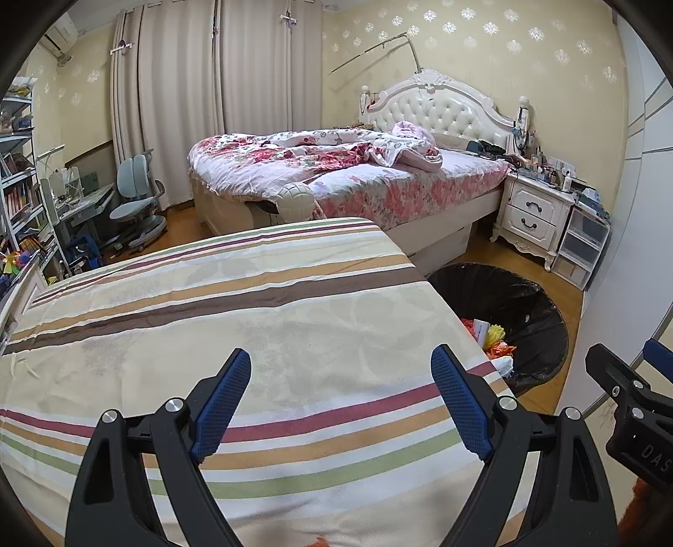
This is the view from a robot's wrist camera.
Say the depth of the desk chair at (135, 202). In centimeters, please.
165.9 centimeters from the camera.
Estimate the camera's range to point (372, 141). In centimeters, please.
It's about 95.7 centimeters away.
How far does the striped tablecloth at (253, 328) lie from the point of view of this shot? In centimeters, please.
The camera is 22.8 centimeters from the striped tablecloth at (253, 328).
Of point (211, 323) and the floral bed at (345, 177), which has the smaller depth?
Point (211, 323) is in front.
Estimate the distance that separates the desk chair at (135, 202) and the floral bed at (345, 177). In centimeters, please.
Around 209.0 centimeters.
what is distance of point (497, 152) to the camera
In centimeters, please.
Depth: 149.8 centimeters.
